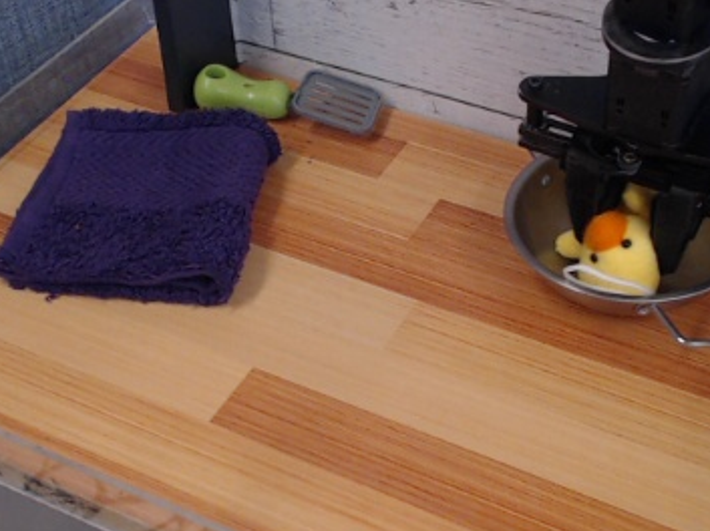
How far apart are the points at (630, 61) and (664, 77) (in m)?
0.02
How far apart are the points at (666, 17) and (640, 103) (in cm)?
4.0
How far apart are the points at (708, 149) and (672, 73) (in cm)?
3.8
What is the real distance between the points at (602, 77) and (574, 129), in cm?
2.2
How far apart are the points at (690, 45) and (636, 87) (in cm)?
2.7
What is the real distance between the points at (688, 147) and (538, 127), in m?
0.06
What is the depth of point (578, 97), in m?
0.45
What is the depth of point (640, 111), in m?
0.43
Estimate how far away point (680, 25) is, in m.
0.39
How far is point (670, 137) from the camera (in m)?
0.43
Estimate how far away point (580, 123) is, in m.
0.45
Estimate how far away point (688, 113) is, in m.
0.43
